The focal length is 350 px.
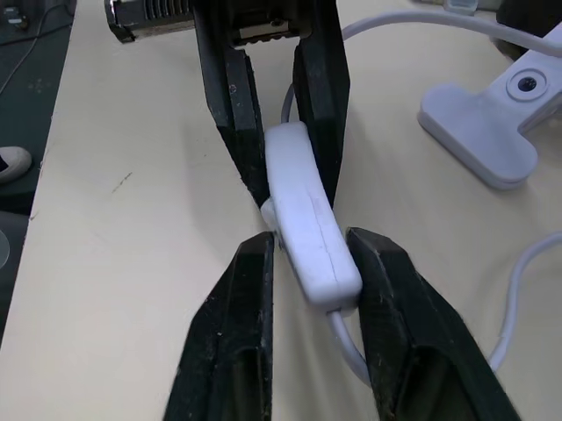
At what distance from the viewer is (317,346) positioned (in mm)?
144

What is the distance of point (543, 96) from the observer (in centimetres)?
17.9

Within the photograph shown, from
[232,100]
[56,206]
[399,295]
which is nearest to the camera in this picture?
[399,295]

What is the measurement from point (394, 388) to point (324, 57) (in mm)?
92

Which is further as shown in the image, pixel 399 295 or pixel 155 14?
pixel 155 14

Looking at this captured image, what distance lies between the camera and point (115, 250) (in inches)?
6.30

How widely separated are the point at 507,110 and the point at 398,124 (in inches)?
2.25

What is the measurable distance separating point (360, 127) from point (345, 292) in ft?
0.468

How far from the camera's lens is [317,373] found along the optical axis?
139 millimetres

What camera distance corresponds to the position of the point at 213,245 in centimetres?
16.3

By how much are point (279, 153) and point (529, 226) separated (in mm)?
153

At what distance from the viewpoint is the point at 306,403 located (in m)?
0.134

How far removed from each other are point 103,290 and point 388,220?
0.452ft

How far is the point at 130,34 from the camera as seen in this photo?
4.71 inches

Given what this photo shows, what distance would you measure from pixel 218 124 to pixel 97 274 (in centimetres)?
9.8

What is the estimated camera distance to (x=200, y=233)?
0.544 feet

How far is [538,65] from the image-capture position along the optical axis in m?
0.180

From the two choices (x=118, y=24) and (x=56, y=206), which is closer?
(x=118, y=24)

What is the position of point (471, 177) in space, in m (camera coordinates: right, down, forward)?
(0.108, -0.018, 0.191)

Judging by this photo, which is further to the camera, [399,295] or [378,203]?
[378,203]

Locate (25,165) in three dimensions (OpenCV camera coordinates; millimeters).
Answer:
(-675, -122, 920)

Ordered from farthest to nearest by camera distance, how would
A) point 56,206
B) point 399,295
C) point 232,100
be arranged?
point 56,206
point 232,100
point 399,295

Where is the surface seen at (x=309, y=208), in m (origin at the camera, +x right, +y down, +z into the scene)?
(0.008, -0.001, 0.089)
